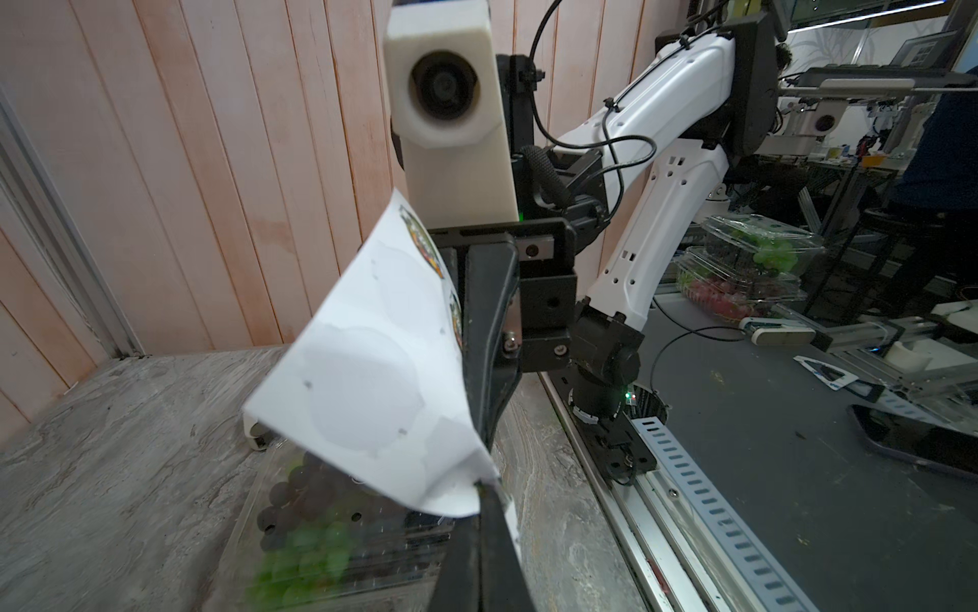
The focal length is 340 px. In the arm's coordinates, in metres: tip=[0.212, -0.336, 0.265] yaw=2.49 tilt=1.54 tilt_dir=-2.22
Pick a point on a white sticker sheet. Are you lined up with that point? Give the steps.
White sticker sheet: at (371, 371)
Where the gripper would land if it went straight down: (480, 507)
Offset right in the image ≈ -0.017 m
Offset up in the image ≈ -0.011 m (measured parallel to the ground, though from here the point appears above the landing spot)
Image right, in the arm's axes = (cos(yaw), sin(yaw)) = (cos(2.49), sin(2.49)) = (-0.795, 0.606)
Image up, in the arm's axes = (-sin(yaw), cos(yaw)) = (-0.606, -0.795)
Move = offset right × image right + offset up × image up = -0.017 × (-0.795, 0.606) + (-0.011) × (-0.606, -0.795) = (0.020, -0.002) m
New position = tip + move = (0.212, -0.336) + (0.020, -0.002) = (0.232, -0.338) m
Length of the move = √(0.020² + (-0.002)²) = 0.02010 m
Lined up (within 0.02 m)? 0.02010 ≥ 0.02, so no
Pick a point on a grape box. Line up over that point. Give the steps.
Grape box: at (302, 536)
Where the gripper would land if it went straight down: (480, 507)
Offset right in the image ≈ -0.151 m
Offset up in the image ≈ 0.100 m (measured parallel to the ground, though from here the point appears below the landing spot)
Image right, in the arm's axes = (cos(yaw), sin(yaw)) = (cos(2.49), sin(2.49)) = (-0.795, 0.606)
Image up, in the arm's axes = (-sin(yaw), cos(yaw)) = (-0.606, -0.795)
Move = offset right × image right + offset up × image up = -0.151 × (-0.795, 0.606) + 0.100 × (-0.606, -0.795) = (0.059, -0.171) m
New position = tip + move = (0.212, -0.336) + (0.059, -0.171) = (0.271, -0.507) m
Length of the move = √(0.059² + (-0.171)²) = 0.181 m
Lined up before the move (within 0.02 m)? 0.181 ≥ 0.02, so no
